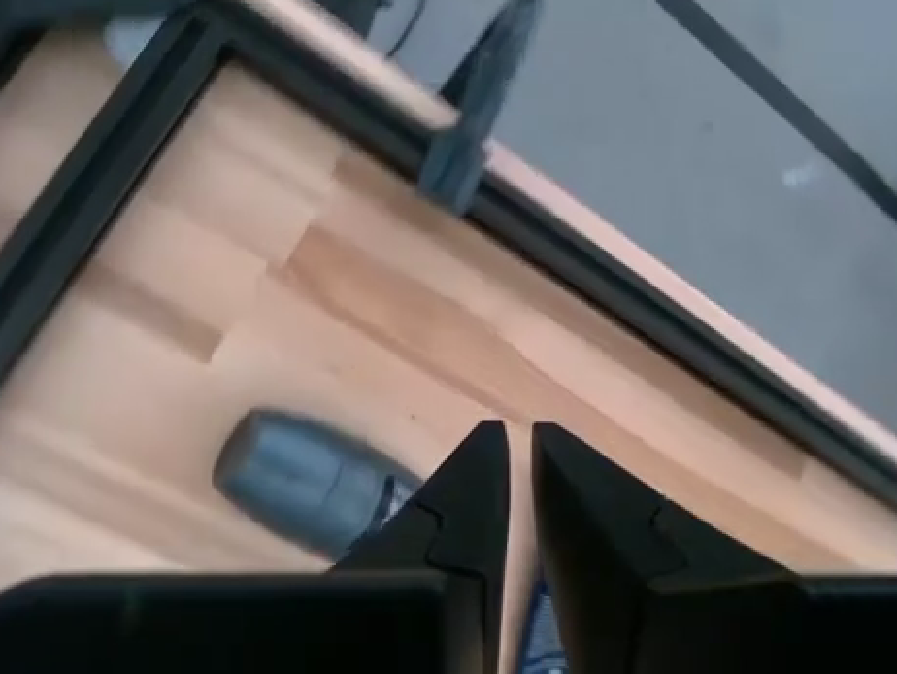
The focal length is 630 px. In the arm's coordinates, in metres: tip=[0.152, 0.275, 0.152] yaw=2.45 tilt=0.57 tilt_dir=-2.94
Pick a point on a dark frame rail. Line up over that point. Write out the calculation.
Dark frame rail: at (16, 282)
Going straight down, the gripper lands at: (343, 424)
Error right in the picture ≈ -0.113 m
Error up in the picture ≈ 0.050 m
Picture right, in the arm's axes = (cos(yaw), sin(yaw)) = (cos(2.45), sin(2.45)) = (-0.770, 0.638)
Picture up, in the arm's axes = (-sin(yaw), cos(yaw)) = (-0.638, -0.770)
Move = error right * picture right + error up * picture up = -0.113 * (-0.770, 0.638) + 0.050 * (-0.638, -0.770) = (0.055, -0.111) m
Goal = tip + move = (0.152, 0.275) + (0.055, -0.111) = (0.207, 0.164) m
Length of the move = sqrt(0.055^2 + (-0.111)^2) = 0.124 m
Lined up already (within 0.02 m)? 0.124 >= 0.02, so no
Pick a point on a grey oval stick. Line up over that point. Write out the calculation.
Grey oval stick: at (305, 482)
Going straight down, the gripper lands at: (343, 424)
Error right in the picture ≈ -0.020 m
Error up in the picture ≈ -0.018 m
Picture right, in the arm's axes = (cos(yaw), sin(yaw)) = (cos(2.45), sin(2.45)) = (-0.770, 0.638)
Picture up, in the arm's axes = (-sin(yaw), cos(yaw)) = (-0.638, -0.770)
Move = error right * picture right + error up * picture up = -0.020 * (-0.770, 0.638) + (-0.018) * (-0.638, -0.770) = (0.027, 0.001) m
Goal = tip + move = (0.152, 0.275) + (0.027, 0.001) = (0.179, 0.276) m
Length of the move = sqrt(0.027^2 + 0.001^2) = 0.027 m
Lined up already (within 0.02 m)? 0.027 >= 0.02, so no
